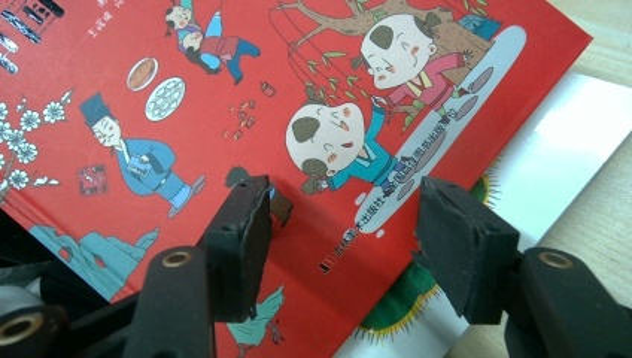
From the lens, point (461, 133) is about 0.12 m away.
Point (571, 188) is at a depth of 0.11 m.
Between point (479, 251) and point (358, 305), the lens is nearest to point (479, 251).
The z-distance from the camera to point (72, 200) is 0.15 m.
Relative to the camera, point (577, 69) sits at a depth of 0.12 m.
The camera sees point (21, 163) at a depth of 0.15 m.
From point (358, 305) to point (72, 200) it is 0.14 m.
